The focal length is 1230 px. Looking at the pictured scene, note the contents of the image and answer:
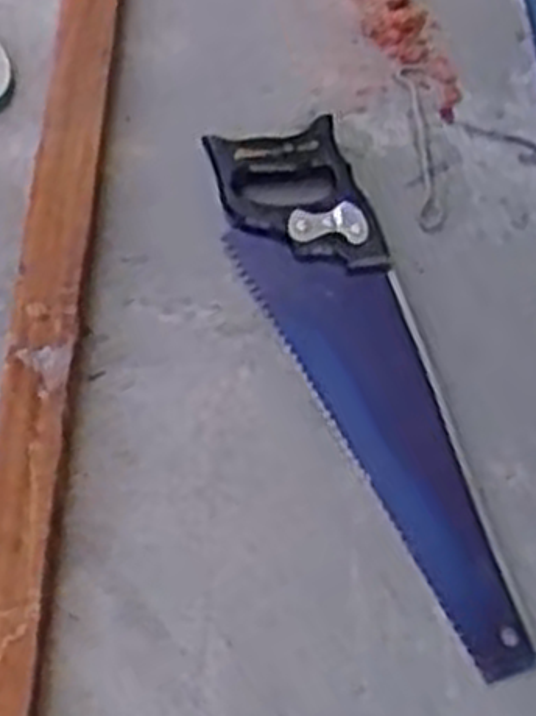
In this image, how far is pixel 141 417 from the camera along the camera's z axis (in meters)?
1.012

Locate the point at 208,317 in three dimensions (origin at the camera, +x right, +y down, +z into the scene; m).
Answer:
(-0.054, -0.035, 1.090)

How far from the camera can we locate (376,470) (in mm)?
996

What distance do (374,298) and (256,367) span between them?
0.398 feet

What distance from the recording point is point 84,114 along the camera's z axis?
1145mm

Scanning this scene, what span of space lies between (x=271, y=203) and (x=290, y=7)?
0.289 m

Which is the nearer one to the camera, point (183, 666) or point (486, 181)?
point (183, 666)

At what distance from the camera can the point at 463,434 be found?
40.31 inches

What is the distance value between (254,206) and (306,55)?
227 mm

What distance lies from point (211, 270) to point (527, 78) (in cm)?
40.2

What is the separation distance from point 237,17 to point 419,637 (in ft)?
2.248

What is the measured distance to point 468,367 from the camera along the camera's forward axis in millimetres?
1055

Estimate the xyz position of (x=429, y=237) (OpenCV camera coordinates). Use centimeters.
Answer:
(14.6, -10.9, 116.6)

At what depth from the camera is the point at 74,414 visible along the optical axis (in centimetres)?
100.2

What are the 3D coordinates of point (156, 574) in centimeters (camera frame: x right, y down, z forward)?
(-8.6, 16.7, 93.4)

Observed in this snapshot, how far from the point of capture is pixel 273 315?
108.9 centimetres

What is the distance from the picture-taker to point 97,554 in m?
0.941

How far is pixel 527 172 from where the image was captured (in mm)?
1220

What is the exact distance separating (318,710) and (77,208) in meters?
0.484
